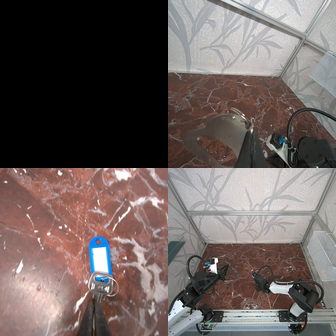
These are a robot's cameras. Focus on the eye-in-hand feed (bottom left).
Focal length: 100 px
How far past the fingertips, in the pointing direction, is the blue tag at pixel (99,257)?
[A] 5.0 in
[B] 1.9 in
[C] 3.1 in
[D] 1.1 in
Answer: [D]
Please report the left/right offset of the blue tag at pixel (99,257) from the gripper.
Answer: 0.4 in to the right.
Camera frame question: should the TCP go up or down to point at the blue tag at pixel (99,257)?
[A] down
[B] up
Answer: [B]
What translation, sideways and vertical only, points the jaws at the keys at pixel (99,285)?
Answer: 0.3 in to the right and 0.6 in up.
